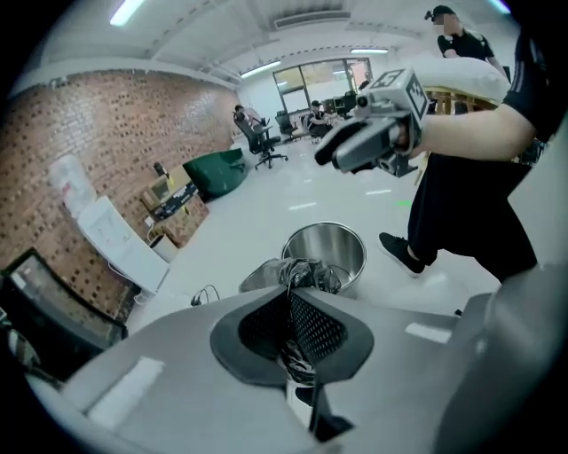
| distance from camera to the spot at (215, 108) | 248 centimeters. |
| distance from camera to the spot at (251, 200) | 152 centimeters. |
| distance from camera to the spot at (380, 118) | 13 centimeters. |
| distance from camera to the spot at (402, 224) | 67 centimeters. |
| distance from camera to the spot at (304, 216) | 101 centimeters. |
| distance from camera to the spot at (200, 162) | 146 centimeters. |
